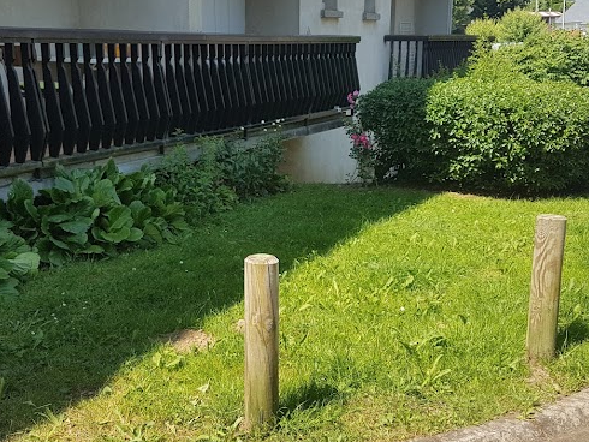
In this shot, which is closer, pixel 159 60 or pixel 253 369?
pixel 253 369

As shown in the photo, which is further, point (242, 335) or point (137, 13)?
point (137, 13)

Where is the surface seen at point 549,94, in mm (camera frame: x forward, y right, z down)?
(8606, 2935, -1463)

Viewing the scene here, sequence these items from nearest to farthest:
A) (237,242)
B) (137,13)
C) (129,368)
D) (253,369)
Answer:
(253,369) → (129,368) → (237,242) → (137,13)

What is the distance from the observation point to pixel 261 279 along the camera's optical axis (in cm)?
321

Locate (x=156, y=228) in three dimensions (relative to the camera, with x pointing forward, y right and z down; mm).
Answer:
(6408, -1196, 67)

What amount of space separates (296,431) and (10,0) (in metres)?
6.21

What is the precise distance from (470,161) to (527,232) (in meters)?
1.86

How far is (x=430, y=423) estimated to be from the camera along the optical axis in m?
3.58

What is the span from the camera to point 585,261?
235 inches

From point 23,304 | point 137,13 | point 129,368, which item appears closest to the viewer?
point 129,368

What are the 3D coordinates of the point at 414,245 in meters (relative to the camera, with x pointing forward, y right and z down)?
(6.41, 1.02, 0.21)

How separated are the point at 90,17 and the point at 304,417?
659cm

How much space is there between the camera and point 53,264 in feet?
18.3

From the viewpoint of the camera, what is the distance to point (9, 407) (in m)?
3.53

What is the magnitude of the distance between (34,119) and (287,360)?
311 cm

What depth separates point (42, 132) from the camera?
590cm

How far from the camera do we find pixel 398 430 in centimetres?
351

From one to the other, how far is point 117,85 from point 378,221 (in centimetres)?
284

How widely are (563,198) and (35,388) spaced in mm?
6671

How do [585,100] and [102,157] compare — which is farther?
[585,100]

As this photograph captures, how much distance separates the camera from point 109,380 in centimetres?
386

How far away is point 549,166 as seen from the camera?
8.47 meters
